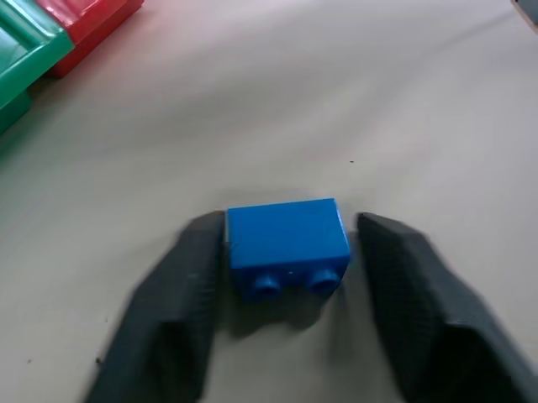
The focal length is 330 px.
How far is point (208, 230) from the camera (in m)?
0.089
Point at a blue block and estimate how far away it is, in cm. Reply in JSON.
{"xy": [284, 243], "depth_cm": 8.8}
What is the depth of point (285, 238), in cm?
8.9
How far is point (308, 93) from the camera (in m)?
0.156
